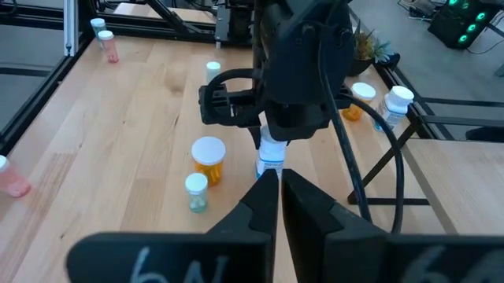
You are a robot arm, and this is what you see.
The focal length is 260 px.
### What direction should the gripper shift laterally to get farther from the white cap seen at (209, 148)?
Right

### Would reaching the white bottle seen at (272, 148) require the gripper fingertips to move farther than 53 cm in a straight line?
Nope

